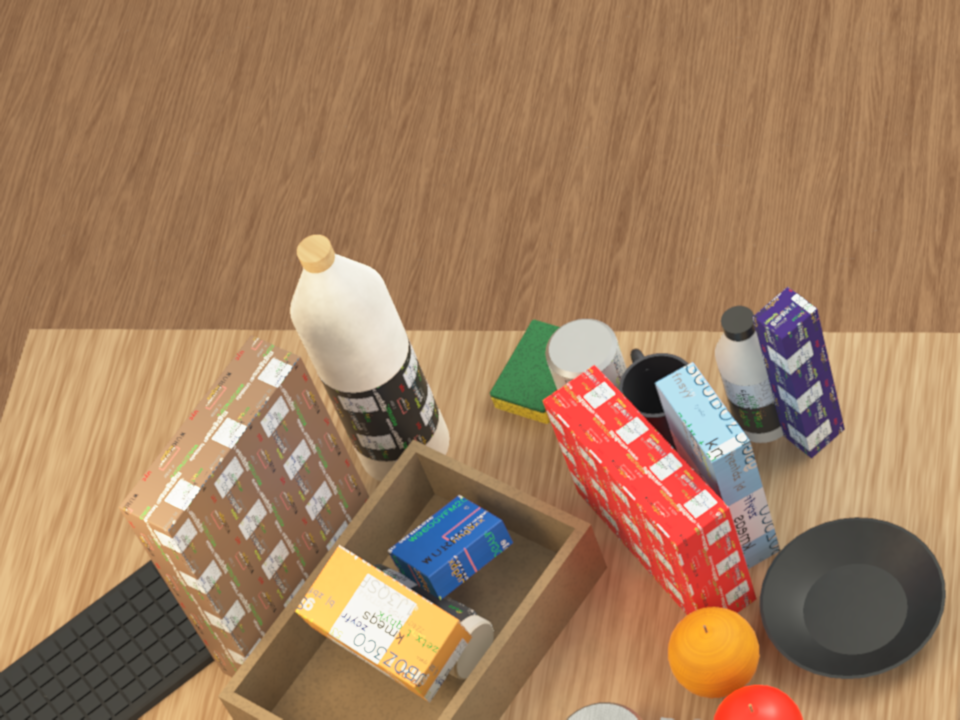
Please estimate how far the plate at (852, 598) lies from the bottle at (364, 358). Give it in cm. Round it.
Approximately 48 cm.
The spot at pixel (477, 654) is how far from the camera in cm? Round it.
Roughly 246 cm.
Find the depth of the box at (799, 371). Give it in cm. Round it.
Depth: 242 cm.
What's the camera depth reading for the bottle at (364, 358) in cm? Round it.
245 cm or so.
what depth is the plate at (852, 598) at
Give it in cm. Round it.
I'd estimate 243 cm.
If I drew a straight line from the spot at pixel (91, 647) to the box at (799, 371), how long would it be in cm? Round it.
Close to 70 cm.
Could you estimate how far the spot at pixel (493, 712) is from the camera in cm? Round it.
The depth is 243 cm.
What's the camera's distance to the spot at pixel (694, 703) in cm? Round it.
Estimated at 241 cm.
